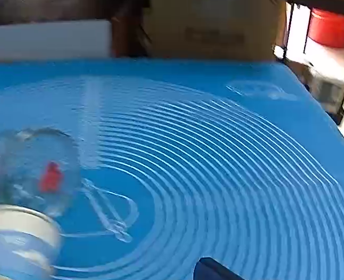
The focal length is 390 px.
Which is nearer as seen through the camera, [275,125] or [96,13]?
[275,125]

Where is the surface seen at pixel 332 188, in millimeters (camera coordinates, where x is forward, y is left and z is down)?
(396, -178, 48)

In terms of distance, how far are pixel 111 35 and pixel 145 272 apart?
410 mm

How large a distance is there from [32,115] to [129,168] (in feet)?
0.524

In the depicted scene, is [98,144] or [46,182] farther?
[98,144]

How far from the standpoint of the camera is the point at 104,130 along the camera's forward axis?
1.458 ft

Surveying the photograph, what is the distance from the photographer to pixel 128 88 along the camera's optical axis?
533 millimetres

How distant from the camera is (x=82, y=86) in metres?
0.529

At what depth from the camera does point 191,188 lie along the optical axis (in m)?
0.375

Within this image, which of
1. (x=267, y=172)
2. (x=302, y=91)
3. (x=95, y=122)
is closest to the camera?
(x=267, y=172)

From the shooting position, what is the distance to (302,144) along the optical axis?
0.458 metres

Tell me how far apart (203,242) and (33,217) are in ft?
0.481

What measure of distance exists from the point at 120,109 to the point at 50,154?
18.1 cm

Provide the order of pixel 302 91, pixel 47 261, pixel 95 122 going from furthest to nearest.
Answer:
pixel 302 91 → pixel 95 122 → pixel 47 261

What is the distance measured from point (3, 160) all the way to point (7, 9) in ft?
1.305

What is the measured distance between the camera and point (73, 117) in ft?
1.518

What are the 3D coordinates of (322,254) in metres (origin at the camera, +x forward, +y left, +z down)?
(0.320, -0.139, 0.098)

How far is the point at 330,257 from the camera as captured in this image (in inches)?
12.55

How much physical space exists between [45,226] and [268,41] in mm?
558

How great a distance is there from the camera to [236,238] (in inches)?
12.94

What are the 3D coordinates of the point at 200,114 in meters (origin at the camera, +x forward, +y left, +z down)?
(0.492, -0.037, -0.032)

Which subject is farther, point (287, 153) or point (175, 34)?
point (175, 34)

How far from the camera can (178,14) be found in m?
0.649
